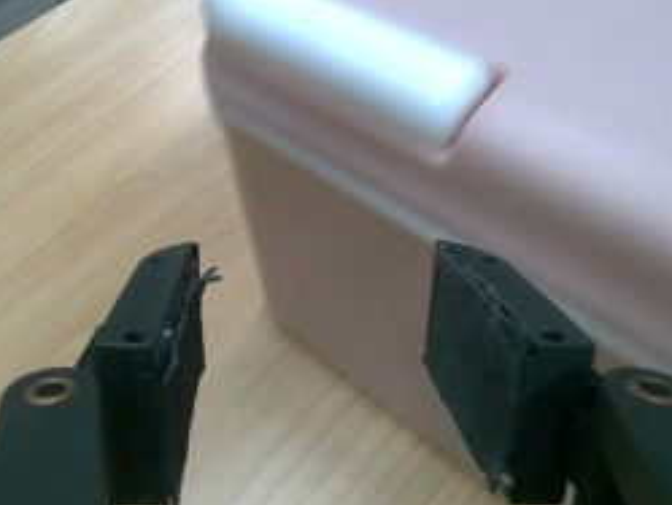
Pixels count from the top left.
what depth is the spot at x=290, y=25 at
Report lengths in inches. Roughly is fine. Leave out the unit. 6
How far off is the spot at x=309, y=303 from whoever took this picture (inches)? Roughly is fine. Leave out the unit. 9
How far into the scene is the spot at x=168, y=66, counting from the camera (inches)? Roughly is fine. Leave out the unit. 14
Q: distance between the spot at x=290, y=25 and the spot at x=71, y=220 (inches)? Roughly is fine. Leave out the unit. 8
If I'm looking through this camera, how far away is the spot at x=635, y=382 (inches)? Roughly is fine. Leave out the unit. 3
The spot at x=344, y=409 is how far from the camera (inches)? Roughly is fine. Leave out the unit. 9
How far is the spot at x=71, y=220 from where the picture was taken (inches)? Roughly is fine. Leave out the unit. 12
If I'm looking through this camera, how far away is the spot at x=441, y=63 (inches)? Roughly is fine. Leave out the unit. 5
